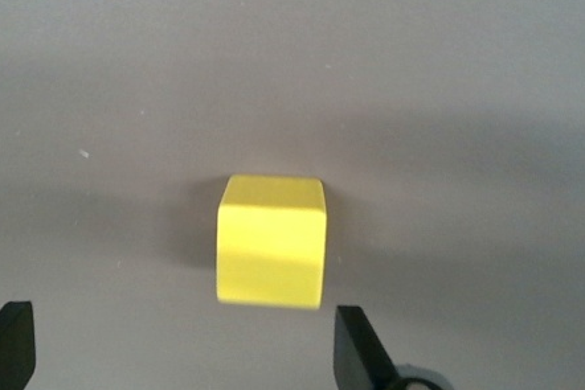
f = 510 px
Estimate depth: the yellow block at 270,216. 23.2 centimetres.
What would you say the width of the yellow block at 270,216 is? 4.9 centimetres.
